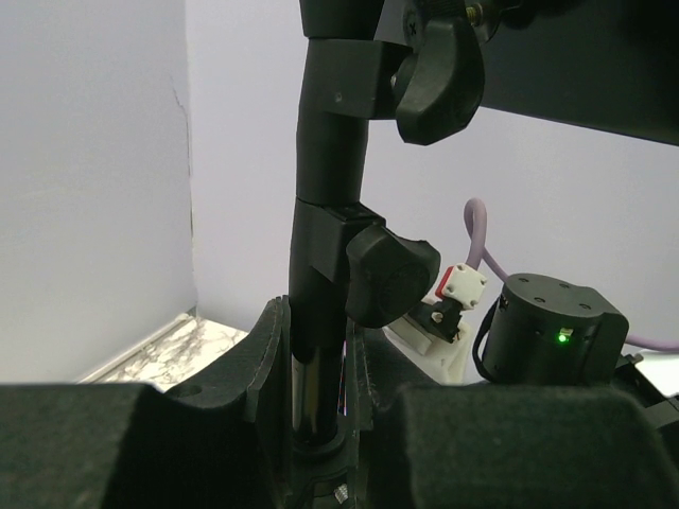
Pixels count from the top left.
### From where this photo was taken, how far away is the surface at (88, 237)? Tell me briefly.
Roughly 592mm.

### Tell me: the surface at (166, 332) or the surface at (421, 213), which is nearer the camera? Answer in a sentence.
The surface at (421, 213) is the nearer one.

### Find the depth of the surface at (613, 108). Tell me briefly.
Roughly 115mm from the viewpoint.

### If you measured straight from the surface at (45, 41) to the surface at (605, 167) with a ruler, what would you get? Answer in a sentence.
I get 691mm.

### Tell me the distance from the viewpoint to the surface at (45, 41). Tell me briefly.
Approximately 473mm.

